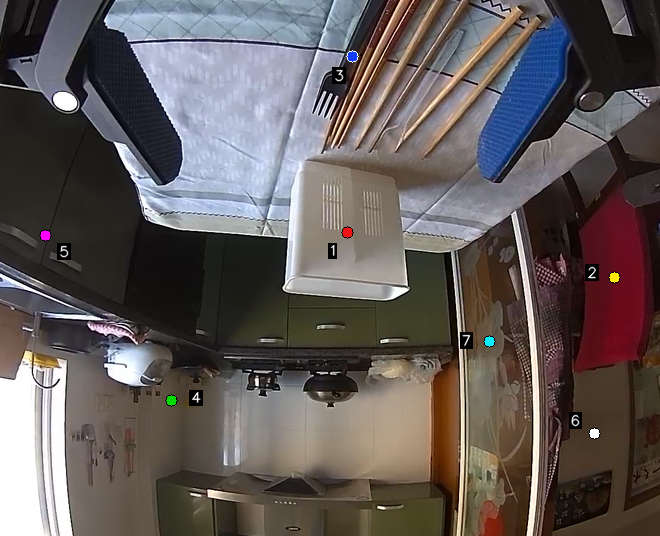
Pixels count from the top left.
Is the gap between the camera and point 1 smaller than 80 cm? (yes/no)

yes

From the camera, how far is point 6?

It's 202.2 cm away.

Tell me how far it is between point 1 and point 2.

Approximately 104.8 cm.

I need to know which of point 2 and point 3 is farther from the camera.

Point 2 is the farther one.

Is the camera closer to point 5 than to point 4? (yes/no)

yes

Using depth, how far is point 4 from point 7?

Looks like 195.1 cm.

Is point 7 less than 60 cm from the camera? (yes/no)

no

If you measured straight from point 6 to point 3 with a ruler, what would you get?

My estimate is 303.4 cm.

